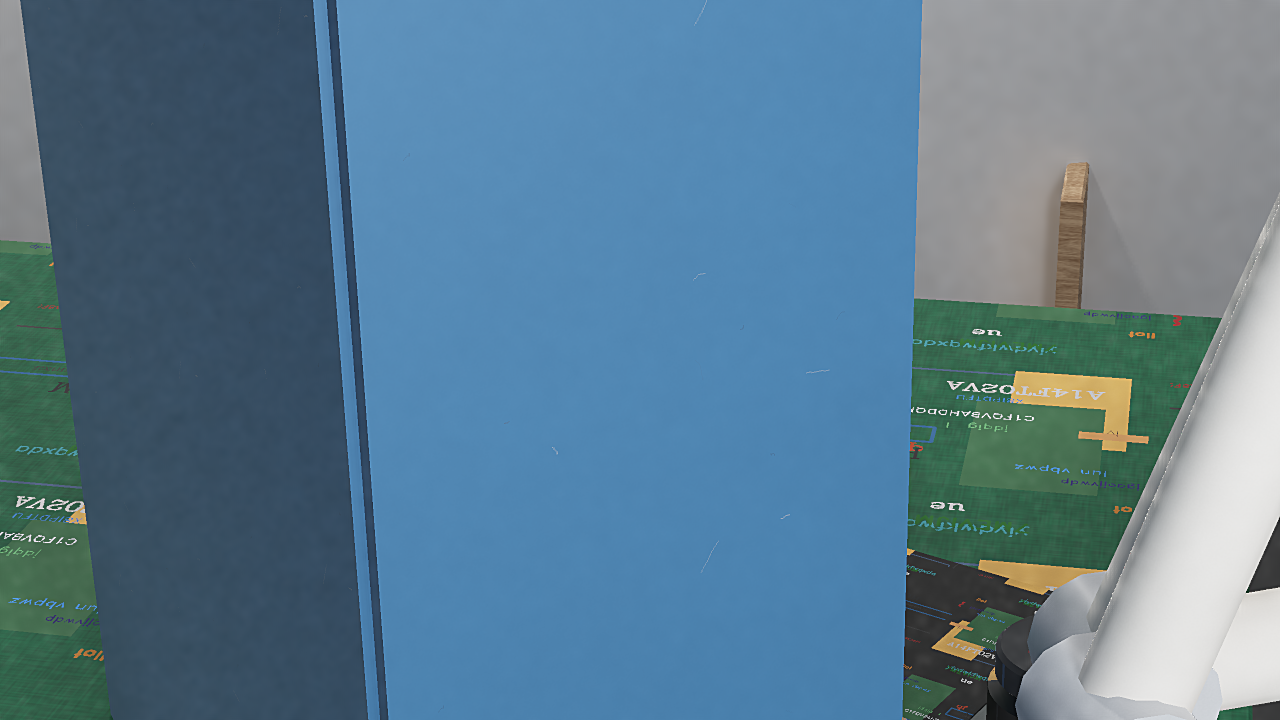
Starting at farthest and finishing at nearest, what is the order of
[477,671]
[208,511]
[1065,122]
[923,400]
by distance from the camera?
[1065,122] → [923,400] → [208,511] → [477,671]

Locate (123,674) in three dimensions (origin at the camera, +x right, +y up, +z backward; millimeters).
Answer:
(-234, -143, -1082)

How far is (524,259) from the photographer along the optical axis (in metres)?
0.641

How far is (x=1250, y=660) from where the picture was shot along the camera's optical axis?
90.3cm

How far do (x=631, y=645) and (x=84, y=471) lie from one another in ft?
1.478

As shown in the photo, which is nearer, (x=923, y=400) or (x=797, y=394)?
(x=797, y=394)

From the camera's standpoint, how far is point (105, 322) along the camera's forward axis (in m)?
0.956

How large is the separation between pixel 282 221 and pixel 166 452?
0.245 m

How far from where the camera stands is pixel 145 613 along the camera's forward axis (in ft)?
3.270

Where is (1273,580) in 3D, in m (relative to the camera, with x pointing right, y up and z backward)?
(0.804, -0.280, -3.025)

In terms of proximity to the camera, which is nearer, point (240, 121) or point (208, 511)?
point (240, 121)

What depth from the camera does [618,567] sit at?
2.264ft

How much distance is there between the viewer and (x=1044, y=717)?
2.873ft

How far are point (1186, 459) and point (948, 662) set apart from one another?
31.8 cm

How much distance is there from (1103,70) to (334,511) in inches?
117.86

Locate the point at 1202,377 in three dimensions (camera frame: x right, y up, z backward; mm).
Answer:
(202, -6, -856)

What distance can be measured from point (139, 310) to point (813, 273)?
0.311 m

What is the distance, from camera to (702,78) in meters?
0.644

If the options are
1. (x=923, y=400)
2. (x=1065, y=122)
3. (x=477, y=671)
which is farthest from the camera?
(x=1065, y=122)

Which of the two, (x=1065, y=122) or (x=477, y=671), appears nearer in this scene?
(x=477, y=671)

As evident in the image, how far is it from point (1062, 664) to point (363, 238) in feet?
1.240

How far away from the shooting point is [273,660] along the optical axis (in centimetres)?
78.4

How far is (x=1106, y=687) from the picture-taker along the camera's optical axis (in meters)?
0.857
